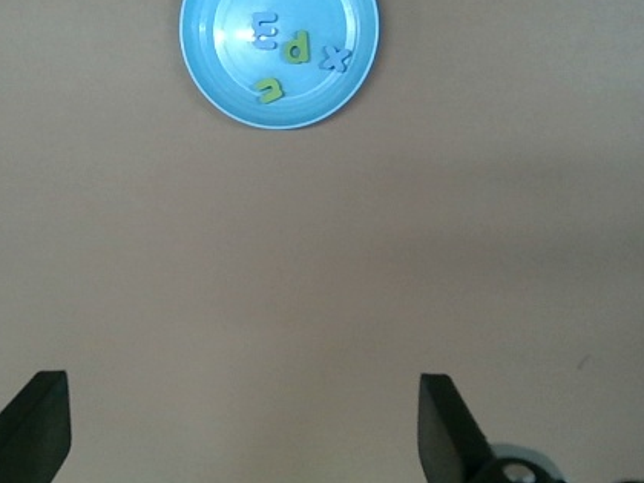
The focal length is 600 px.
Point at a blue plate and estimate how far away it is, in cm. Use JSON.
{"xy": [278, 11], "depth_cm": 60.6}
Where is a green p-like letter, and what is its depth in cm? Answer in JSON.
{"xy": [298, 46], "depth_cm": 60.9}
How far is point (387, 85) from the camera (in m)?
0.617
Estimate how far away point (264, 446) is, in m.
0.694
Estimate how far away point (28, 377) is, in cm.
70.1
